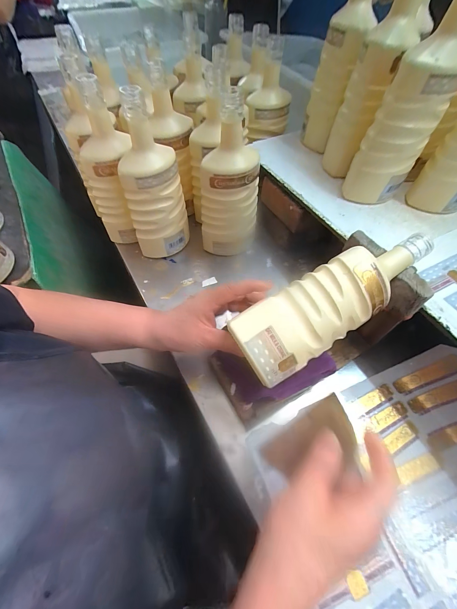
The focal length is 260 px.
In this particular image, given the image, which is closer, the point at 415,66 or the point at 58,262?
the point at 415,66

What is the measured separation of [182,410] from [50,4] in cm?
135.9

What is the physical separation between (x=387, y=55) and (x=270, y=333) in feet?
1.286

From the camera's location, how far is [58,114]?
2.489 ft

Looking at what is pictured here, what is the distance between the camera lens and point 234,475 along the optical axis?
33.0 centimetres

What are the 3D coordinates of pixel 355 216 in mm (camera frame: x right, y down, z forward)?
(197, -137, 403)

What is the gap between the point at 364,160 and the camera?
0.378m

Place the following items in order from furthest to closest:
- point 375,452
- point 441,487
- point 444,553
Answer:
point 441,487, point 444,553, point 375,452

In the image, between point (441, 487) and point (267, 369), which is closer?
point (267, 369)

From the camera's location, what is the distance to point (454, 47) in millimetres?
290

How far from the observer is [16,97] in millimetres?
1055

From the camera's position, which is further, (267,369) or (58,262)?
(58,262)

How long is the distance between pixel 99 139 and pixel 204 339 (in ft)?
1.093

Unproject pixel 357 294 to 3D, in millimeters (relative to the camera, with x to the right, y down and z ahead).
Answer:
(137, -11, 276)

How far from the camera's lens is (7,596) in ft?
0.422

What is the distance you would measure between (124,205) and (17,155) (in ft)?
1.647

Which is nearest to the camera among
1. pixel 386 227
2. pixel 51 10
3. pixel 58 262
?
pixel 386 227

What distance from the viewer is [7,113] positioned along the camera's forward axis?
1.111 meters

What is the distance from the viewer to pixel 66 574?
14.8 cm

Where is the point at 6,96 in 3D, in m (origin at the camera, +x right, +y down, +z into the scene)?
(-0.907, -0.852, 1.068)

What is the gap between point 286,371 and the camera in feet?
0.913

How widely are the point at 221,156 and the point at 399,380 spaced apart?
423 mm

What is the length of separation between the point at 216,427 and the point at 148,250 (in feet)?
1.087
